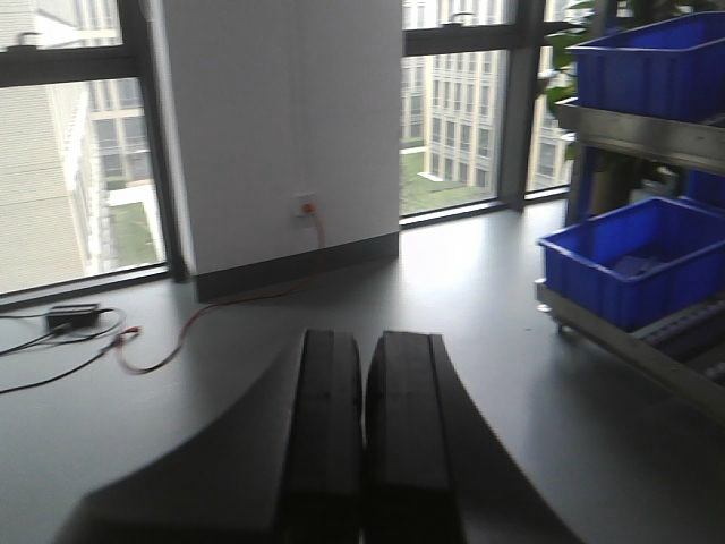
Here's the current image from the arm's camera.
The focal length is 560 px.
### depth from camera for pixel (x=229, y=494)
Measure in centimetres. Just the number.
6.3

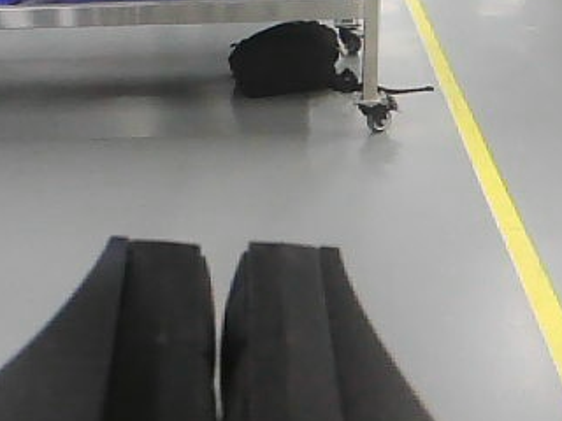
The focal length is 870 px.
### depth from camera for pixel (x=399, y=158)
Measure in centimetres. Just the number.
225.1

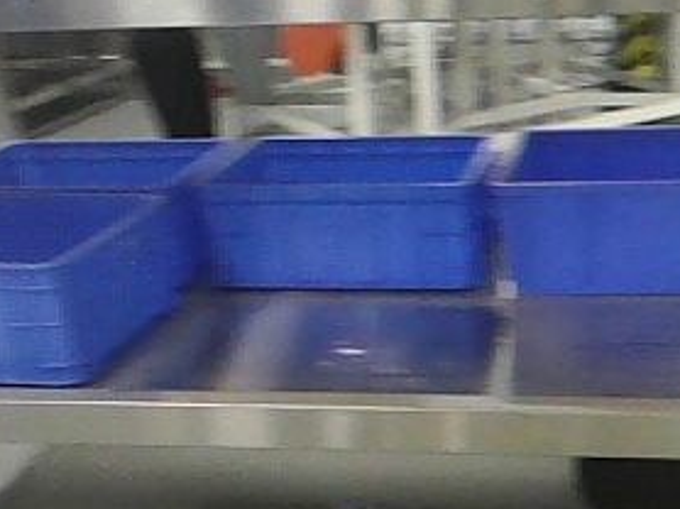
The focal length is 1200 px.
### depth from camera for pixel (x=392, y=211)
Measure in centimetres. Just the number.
154.2

